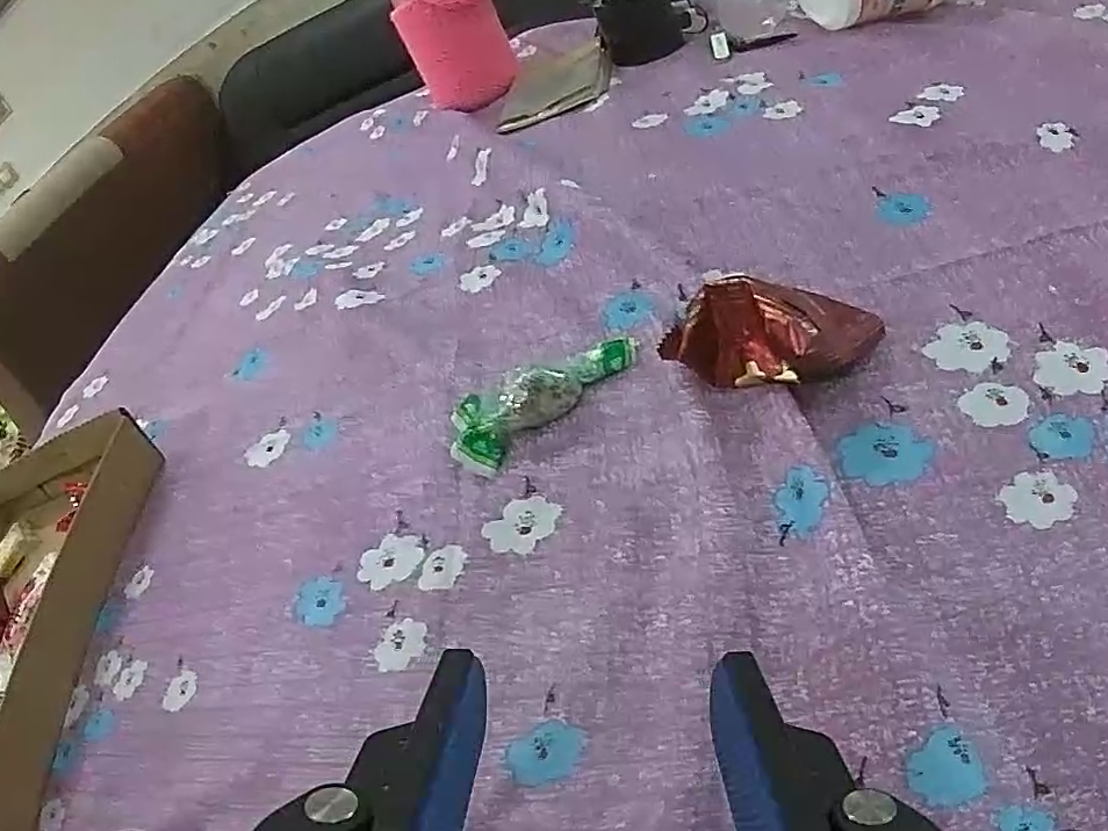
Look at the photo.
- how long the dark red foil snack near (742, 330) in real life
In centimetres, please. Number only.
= 5.4
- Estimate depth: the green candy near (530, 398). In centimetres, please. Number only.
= 23.5
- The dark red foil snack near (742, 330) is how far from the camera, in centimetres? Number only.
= 20.6
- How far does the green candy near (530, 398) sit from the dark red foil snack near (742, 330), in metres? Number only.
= 0.074
